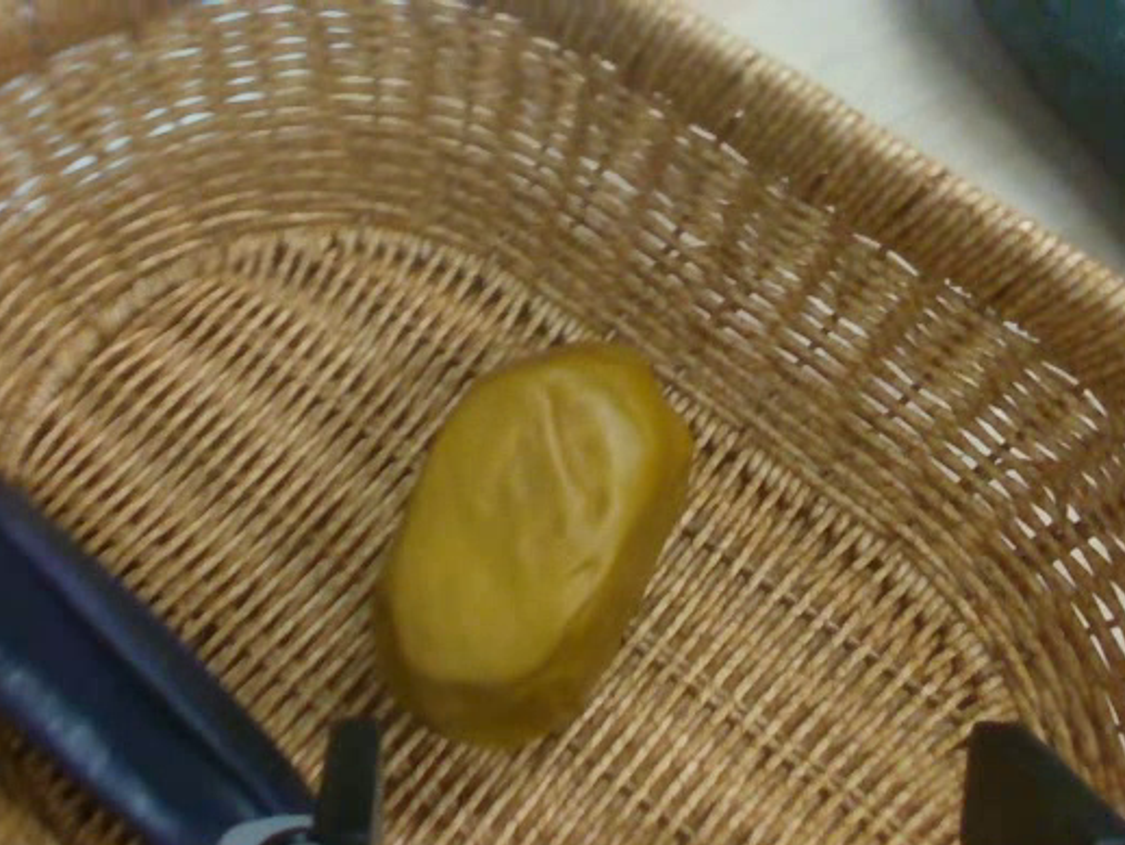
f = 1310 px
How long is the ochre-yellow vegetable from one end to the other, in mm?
About 91 millimeters
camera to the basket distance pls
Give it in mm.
About 343 millimeters
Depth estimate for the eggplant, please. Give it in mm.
About 288 millimeters
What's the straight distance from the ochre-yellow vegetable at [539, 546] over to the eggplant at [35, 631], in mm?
About 112 millimeters
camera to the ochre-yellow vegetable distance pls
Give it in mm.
About 264 millimeters
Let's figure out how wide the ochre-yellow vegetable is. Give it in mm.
About 54 millimeters
